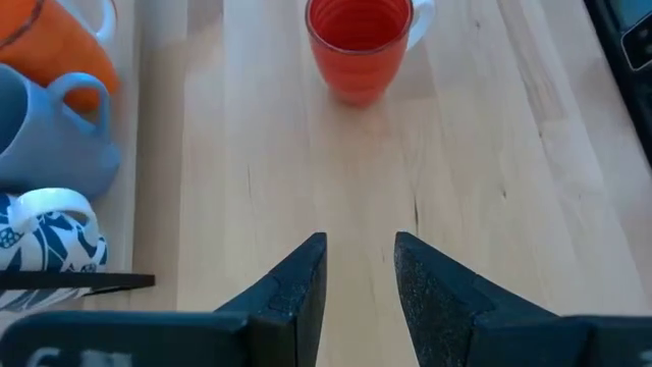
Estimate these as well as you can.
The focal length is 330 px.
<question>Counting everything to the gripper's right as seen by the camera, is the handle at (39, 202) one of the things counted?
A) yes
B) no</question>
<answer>B)</answer>
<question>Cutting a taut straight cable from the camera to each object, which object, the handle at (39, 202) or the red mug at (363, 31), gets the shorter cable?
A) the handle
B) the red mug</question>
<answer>A)</answer>
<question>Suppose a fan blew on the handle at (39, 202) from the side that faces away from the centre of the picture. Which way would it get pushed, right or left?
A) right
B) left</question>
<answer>A)</answer>
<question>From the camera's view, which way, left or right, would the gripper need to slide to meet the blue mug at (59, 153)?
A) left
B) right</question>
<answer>A)</answer>
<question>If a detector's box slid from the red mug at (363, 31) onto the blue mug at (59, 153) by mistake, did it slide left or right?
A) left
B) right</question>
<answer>A)</answer>
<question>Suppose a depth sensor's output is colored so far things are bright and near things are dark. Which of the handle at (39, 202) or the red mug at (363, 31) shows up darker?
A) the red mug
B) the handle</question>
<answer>B)</answer>
